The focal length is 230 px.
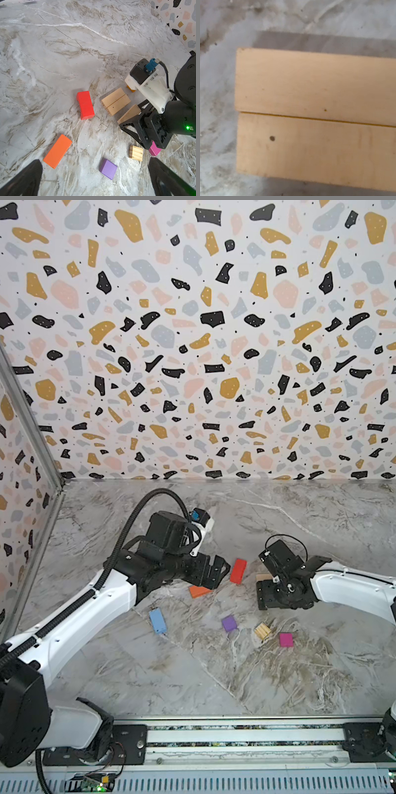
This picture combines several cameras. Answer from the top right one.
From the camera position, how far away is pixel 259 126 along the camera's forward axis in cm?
9.4

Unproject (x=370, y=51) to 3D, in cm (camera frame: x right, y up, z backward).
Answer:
(3.3, 1.9, -10.1)

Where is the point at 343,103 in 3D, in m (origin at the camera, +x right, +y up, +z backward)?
(0.018, -0.002, -0.089)

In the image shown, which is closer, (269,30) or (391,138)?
(391,138)

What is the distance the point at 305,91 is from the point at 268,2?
44mm

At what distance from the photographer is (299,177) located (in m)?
0.091

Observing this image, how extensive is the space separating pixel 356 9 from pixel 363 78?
0.107 ft

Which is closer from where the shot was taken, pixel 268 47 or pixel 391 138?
pixel 391 138

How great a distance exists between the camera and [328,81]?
0.090 meters

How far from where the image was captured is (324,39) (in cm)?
10.5

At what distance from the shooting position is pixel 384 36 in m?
0.100

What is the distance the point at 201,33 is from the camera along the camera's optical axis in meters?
0.115

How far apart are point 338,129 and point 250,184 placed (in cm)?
5.3

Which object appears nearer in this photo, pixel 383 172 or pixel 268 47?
pixel 383 172

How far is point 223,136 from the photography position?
11.3 centimetres

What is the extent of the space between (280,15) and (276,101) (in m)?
0.039

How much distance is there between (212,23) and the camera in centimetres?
11.4

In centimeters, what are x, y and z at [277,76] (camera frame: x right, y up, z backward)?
(-0.8, 0.8, -9.3)

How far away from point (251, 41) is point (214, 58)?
0.020m

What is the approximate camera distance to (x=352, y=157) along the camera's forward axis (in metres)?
0.088
